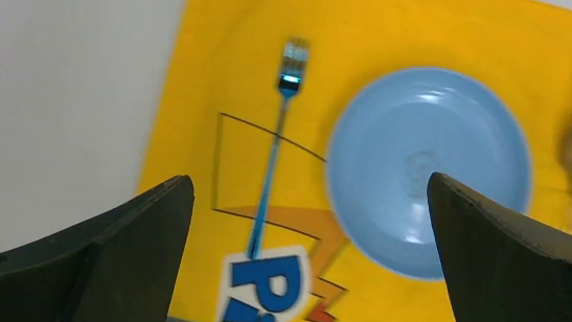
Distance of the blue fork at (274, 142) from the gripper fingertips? 24.8 cm
